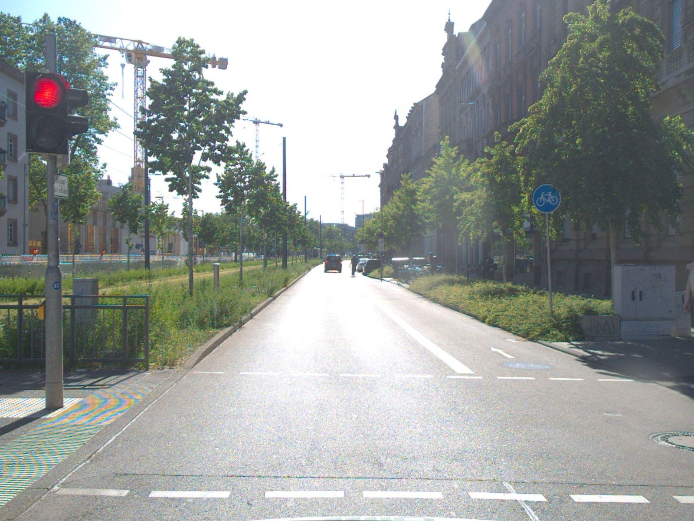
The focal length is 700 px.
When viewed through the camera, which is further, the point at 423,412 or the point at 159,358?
the point at 159,358

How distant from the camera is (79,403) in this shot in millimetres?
7227

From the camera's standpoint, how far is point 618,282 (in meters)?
14.7

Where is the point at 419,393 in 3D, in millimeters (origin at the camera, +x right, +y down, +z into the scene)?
(830, 1458, 8072)

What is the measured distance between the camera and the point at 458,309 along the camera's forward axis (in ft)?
75.8

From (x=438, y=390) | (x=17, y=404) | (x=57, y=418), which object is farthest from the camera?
(x=438, y=390)

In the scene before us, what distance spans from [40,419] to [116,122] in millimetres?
66447

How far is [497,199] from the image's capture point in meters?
26.9

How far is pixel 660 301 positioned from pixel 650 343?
71.7 inches

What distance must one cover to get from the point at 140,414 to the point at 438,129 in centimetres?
6635

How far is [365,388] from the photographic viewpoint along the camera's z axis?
8440 mm

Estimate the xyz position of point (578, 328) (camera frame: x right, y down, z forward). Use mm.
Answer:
(4759, 1337, 14412)

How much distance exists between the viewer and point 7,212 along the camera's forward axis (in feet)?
170

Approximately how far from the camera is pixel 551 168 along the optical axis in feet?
51.5

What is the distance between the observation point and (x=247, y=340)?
42.9 feet

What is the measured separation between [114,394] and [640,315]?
35.8 ft

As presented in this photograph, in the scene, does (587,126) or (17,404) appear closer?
(17,404)

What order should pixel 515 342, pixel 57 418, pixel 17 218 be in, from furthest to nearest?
pixel 17 218, pixel 515 342, pixel 57 418

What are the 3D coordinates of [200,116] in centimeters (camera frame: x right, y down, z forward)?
(-340, -320, 1627)

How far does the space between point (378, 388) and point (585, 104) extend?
376 inches

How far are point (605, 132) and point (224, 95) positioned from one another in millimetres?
8664

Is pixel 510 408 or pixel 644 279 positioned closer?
pixel 510 408

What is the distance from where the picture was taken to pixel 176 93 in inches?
615
